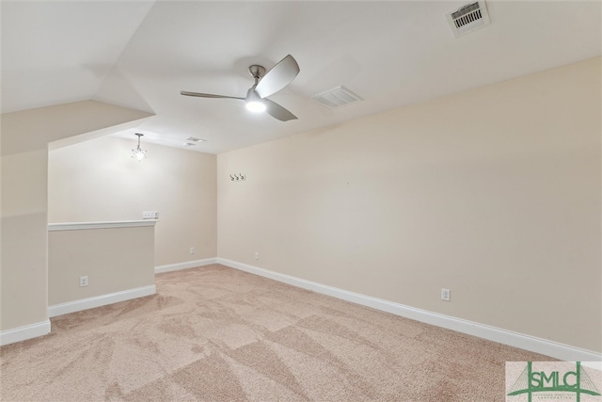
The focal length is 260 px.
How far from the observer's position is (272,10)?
1.59m

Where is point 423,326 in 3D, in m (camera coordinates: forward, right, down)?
(2.74, 1.31, 1.33)

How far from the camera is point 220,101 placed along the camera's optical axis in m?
2.92

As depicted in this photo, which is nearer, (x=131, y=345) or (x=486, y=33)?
(x=486, y=33)

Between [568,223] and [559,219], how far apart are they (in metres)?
0.06

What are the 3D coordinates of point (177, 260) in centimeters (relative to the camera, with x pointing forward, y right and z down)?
(514, -247, 118)

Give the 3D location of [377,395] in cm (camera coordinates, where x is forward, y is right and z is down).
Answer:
(172, 51, 130)

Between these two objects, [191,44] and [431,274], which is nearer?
[191,44]

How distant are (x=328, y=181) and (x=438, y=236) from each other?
1623 millimetres

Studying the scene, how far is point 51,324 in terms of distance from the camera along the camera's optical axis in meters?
2.73

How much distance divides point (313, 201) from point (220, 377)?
8.46ft

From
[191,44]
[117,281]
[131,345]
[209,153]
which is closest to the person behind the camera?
[191,44]

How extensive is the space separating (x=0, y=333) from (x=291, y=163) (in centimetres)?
370

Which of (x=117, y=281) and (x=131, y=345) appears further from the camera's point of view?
(x=117, y=281)

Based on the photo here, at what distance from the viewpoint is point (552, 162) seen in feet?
7.27

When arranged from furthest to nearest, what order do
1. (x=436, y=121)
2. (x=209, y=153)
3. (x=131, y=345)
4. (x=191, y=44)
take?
1. (x=209, y=153)
2. (x=436, y=121)
3. (x=131, y=345)
4. (x=191, y=44)

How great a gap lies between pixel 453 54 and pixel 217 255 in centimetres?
540

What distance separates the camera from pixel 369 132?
3.35 metres

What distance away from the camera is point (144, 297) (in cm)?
353

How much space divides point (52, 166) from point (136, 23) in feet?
11.2

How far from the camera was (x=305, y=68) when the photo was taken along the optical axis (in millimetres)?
2244

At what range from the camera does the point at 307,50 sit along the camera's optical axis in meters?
2.00

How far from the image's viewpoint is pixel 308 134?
4.05m
